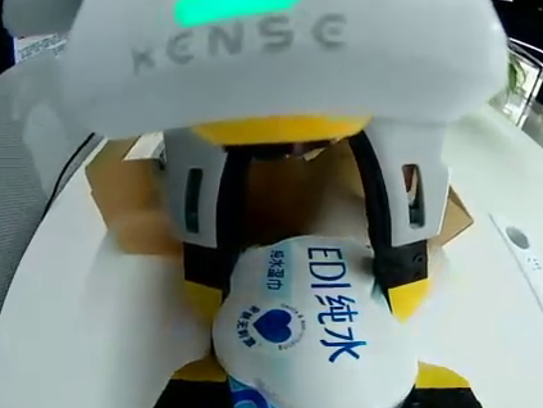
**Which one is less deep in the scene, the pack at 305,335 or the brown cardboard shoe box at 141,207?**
It looks like the pack is nearer.

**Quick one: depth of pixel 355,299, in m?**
Approximately 0.096 m.

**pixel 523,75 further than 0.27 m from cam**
yes

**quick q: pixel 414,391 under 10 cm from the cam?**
yes

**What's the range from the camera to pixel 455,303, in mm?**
175 mm.

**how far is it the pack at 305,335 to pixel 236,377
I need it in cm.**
Around 2.8 cm.

